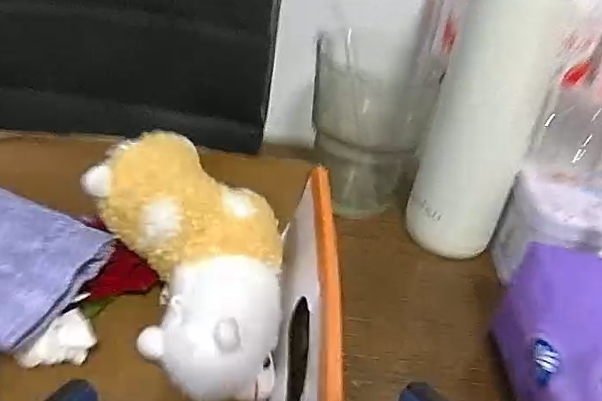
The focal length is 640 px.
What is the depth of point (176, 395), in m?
0.296
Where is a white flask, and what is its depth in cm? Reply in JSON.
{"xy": [521, 12], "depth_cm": 30.6}
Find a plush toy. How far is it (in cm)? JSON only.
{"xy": [212, 240], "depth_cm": 29.9}
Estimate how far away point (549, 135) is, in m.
0.436
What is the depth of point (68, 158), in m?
0.343
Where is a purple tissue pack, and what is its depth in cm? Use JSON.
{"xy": [588, 356], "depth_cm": 26.3}
